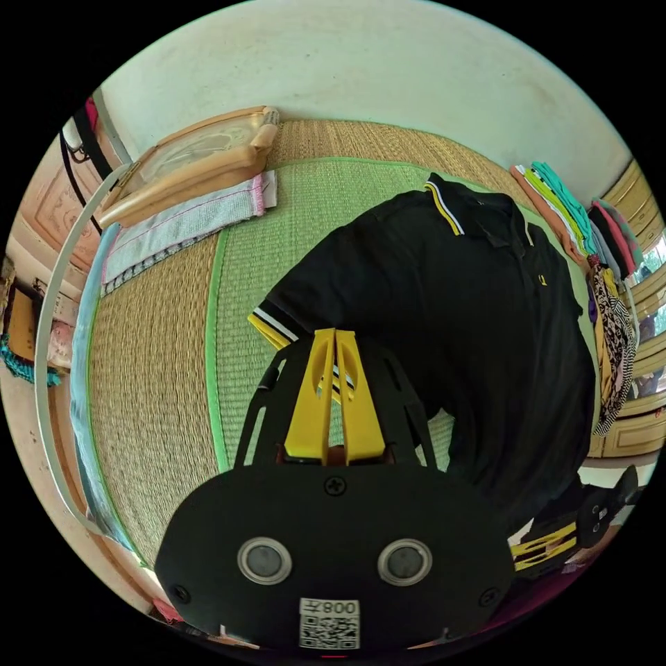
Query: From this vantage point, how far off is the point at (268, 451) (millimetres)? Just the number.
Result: 59
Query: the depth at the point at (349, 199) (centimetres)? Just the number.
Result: 23.9
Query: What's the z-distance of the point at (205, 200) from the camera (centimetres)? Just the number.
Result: 19.7
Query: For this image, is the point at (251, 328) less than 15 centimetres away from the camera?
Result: No
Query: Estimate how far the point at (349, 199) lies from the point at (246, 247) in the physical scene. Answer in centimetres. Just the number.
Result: 16.0
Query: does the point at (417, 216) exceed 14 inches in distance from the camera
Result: No
